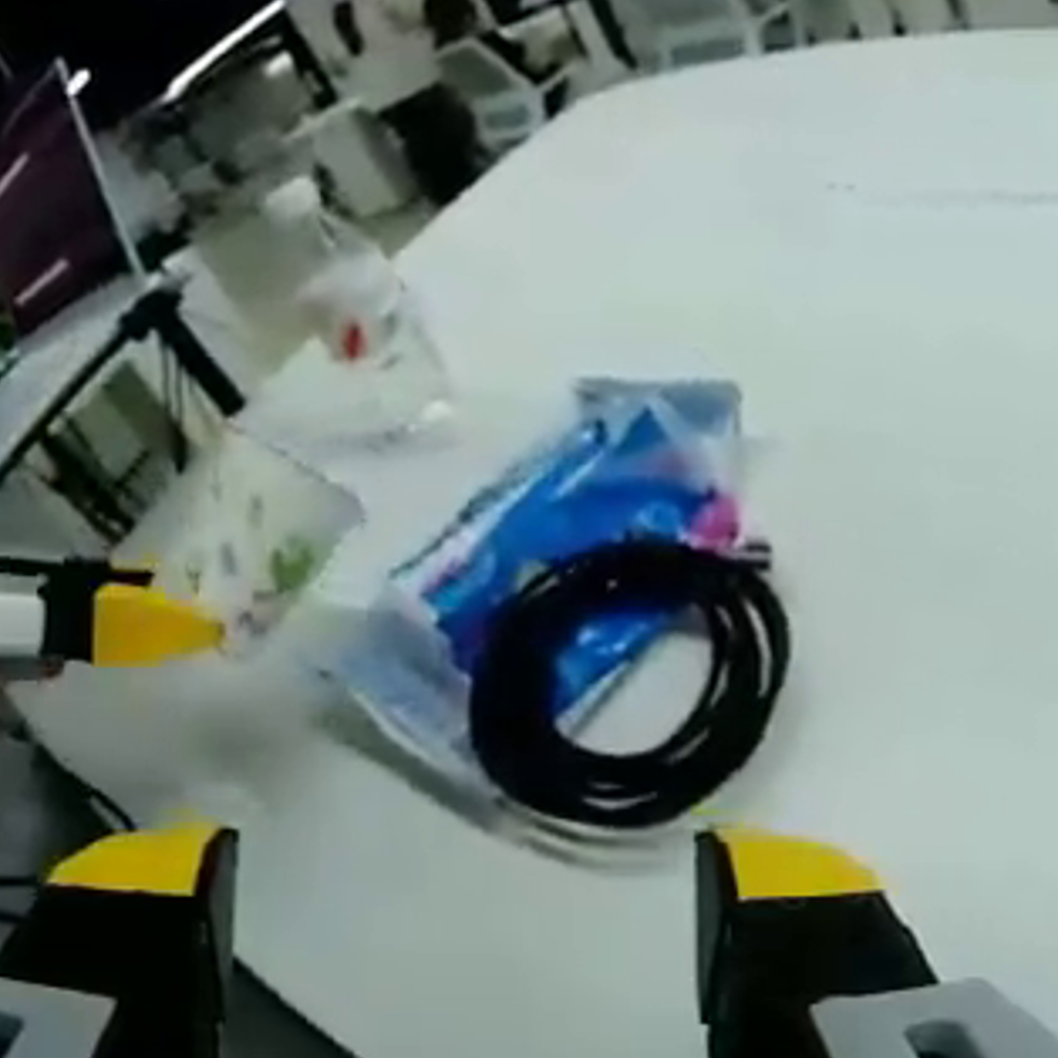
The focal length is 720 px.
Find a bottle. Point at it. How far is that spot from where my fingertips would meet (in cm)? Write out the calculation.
Where the fingertips would meet: at (503, 788), depth ≈ 12.8 cm
Bottle: at (358, 311), depth ≈ 41.5 cm
Forward = object depth - fingertip depth = 41.5 - 12.8 = 28.7 cm
Right of the fingertips ≈ -6.2 cm
Down from the fingertips ≈ -16.6 cm
Straight-line distance = √(forward² + right² + down²) = √(28.7² + (-6.2)² + (-16.6)²) = 33.7 cm
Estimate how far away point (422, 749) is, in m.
0.25
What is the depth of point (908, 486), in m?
0.25
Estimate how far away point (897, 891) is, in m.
0.15
